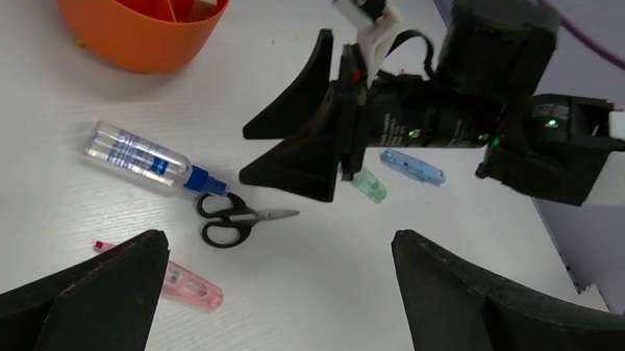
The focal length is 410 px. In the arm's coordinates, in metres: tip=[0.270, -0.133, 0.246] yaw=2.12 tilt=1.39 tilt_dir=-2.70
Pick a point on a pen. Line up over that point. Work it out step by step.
Pen: at (183, 285)
Going straight down, the gripper lands at: (141, 327)
Gap right in the picture ≈ 0.027 m
Gap up in the picture ≈ 0.035 m
Picture right, in the arm's axes = (cos(yaw), sin(yaw)) = (cos(2.12), sin(2.12)) = (-0.522, 0.853)
Picture up, in the arm's axes = (-sin(yaw), cos(yaw)) = (-0.853, -0.522)
Move = gap right · picture right + gap up · picture up = 0.027 · (-0.522, 0.853) + 0.035 · (-0.853, -0.522) = (-0.044, 0.005) m
Target = tip + move = (0.270, -0.133) + (-0.044, 0.005) = (0.226, -0.128) m
Distance to move = √((-0.044)² + 0.005²) = 0.044 m
Lined up before moving (within 0.02 m)? 0.044 ≥ 0.02, so no
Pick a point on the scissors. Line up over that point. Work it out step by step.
Scissors: at (248, 218)
Going straight down, the gripper lands at: (141, 327)
Gap right in the picture ≈ 0.088 m
Gap up in the picture ≈ 0.115 m
Picture right, in the arm's axes = (cos(yaw), sin(yaw)) = (cos(2.12), sin(2.12)) = (-0.522, 0.853)
Picture up, in the arm's axes = (-sin(yaw), cos(yaw)) = (-0.853, -0.522)
Move = gap right · picture right + gap up · picture up = 0.088 · (-0.522, 0.853) + 0.115 · (-0.853, -0.522) = (-0.144, 0.015) m
Target = tip + move = (0.270, -0.133) + (-0.144, 0.015) = (0.126, -0.118) m
Distance to move = √((-0.144)² + 0.015²) = 0.145 m
Lined up before moving (within 0.02 m)? 0.145 ≥ 0.02, so no
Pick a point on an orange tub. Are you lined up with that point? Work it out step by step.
Orange tub: at (151, 36)
Going straight down, the gripper lands at: (141, 327)
Gap right in the picture ≈ -0.046 m (measured parallel to the ground, though from here the point appears right of the landing spot)
Gap up in the picture ≈ 0.228 m
Picture right, in the arm's axes = (cos(yaw), sin(yaw)) = (cos(2.12), sin(2.12)) = (-0.522, 0.853)
Picture up, in the arm's axes = (-sin(yaw), cos(yaw)) = (-0.853, -0.522)
Move = gap right · picture right + gap up · picture up = -0.046 · (-0.522, 0.853) + 0.228 · (-0.853, -0.522) = (-0.170, -0.158) m
Target = tip + move = (0.270, -0.133) + (-0.170, -0.158) = (0.100, -0.291) m
Distance to move = √((-0.170)² + (-0.158)²) = 0.232 m
Lined up (within 0.02 m)? 0.232 ≥ 0.02, so no
